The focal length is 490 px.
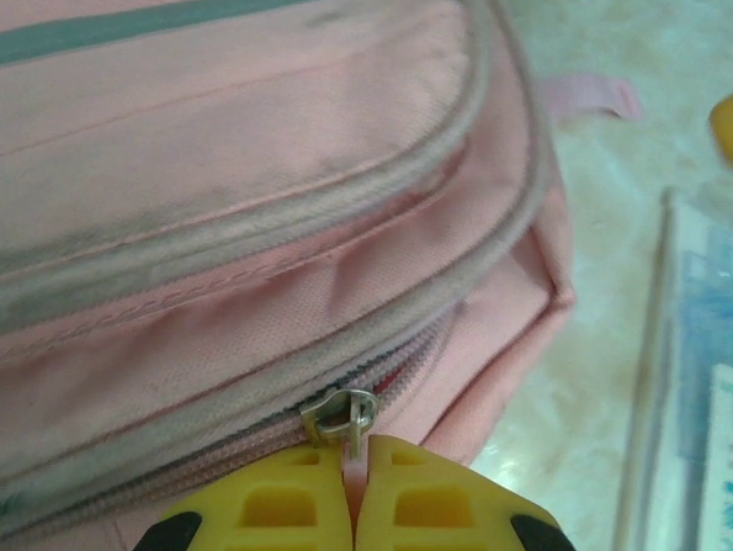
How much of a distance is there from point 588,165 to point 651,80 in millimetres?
86

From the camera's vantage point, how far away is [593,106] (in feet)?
0.896

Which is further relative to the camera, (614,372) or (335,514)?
(614,372)

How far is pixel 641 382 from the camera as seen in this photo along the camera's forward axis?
227 mm

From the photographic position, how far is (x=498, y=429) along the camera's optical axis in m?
0.201

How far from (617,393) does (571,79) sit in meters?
0.171

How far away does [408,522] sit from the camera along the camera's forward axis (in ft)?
0.238

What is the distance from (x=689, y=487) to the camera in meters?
0.212

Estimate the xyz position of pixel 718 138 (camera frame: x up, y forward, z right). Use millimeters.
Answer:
(30, 108, 77)

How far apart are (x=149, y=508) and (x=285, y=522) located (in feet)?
0.194

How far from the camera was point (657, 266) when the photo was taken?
0.251 m

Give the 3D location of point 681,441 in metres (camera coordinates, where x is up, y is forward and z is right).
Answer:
(-0.075, 0.219, 0.142)

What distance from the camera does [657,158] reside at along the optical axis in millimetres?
276

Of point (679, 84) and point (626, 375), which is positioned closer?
point (626, 375)

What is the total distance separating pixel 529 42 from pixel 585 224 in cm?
10.9

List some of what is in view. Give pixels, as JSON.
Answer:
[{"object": "student bag", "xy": [211, 196]}]

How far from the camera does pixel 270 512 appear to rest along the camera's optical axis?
7.2cm

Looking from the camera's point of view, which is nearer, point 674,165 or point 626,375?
point 626,375
